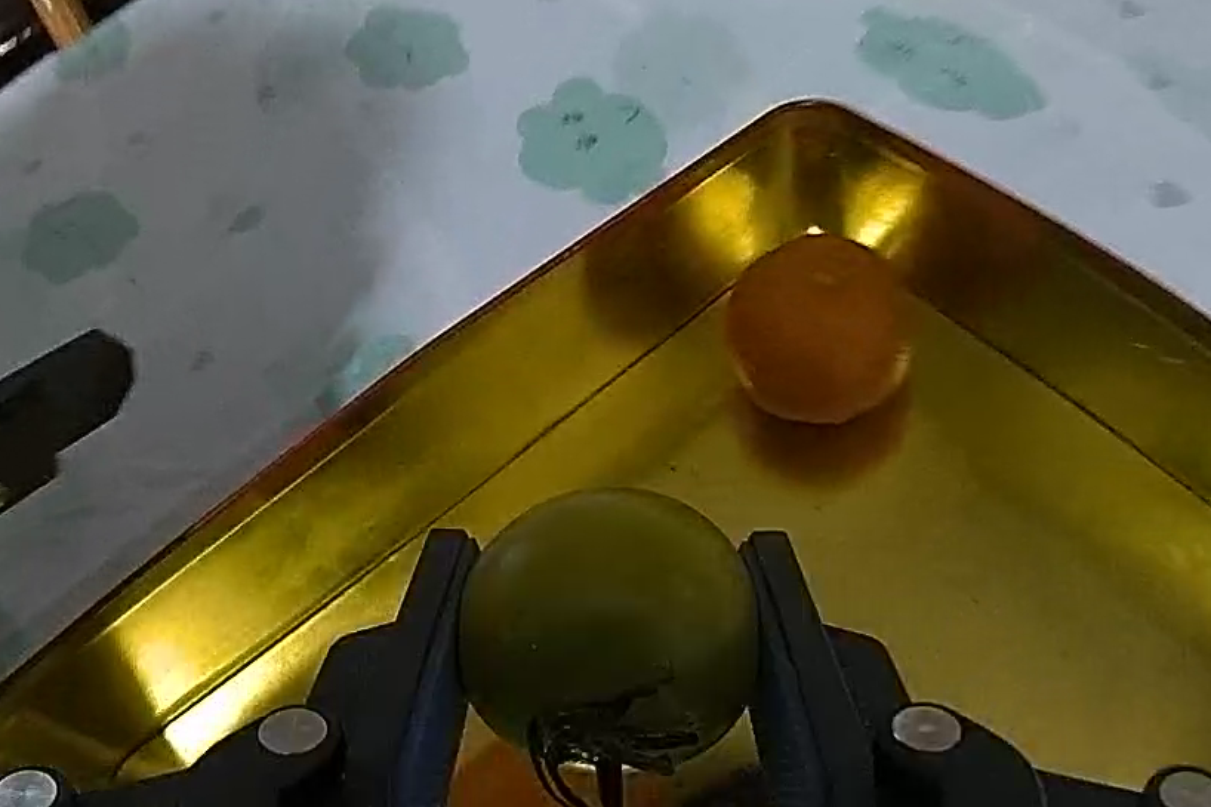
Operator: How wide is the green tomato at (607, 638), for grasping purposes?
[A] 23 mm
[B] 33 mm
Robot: B
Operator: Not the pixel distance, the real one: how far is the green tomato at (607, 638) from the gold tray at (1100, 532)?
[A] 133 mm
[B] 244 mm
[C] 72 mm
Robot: A
